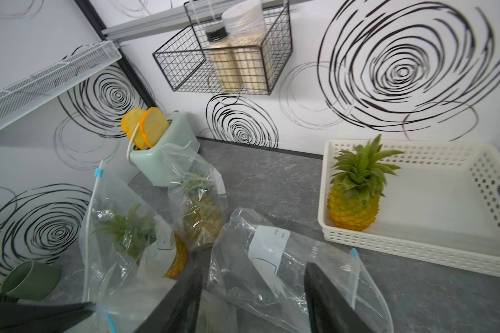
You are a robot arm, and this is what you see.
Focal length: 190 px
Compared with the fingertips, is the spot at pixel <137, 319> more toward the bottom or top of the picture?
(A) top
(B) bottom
(B)
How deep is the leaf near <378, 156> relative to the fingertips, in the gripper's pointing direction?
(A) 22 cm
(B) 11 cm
(A)
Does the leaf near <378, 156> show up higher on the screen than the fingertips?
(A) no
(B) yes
(B)
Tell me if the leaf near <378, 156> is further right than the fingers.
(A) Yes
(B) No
(A)
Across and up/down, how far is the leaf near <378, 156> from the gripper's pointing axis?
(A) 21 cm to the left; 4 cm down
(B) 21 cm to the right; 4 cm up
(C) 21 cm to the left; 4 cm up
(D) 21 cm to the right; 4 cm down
(D)
